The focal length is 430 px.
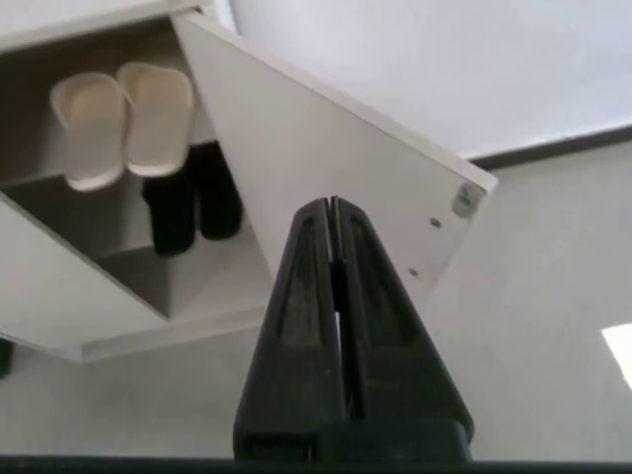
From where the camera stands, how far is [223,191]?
0.73m

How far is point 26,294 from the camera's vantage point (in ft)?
2.18

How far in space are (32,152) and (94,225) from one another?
0.24 meters

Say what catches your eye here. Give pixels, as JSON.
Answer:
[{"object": "open door", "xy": [315, 171]}]

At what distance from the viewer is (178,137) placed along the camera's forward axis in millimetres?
519

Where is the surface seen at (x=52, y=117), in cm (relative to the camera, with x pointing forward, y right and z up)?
(56.1, -35.7, 16.1)

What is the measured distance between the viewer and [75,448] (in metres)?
0.87

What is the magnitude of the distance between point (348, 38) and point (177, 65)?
233 millimetres

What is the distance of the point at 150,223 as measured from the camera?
0.73 meters

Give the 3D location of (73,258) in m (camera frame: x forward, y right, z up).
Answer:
(0.592, -0.344, -0.031)

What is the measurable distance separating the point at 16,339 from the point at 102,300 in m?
0.25

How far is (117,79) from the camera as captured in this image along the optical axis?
0.54 m

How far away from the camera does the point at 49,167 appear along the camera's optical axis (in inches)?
21.22

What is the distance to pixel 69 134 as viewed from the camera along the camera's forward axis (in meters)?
0.53

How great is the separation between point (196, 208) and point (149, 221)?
0.09 meters
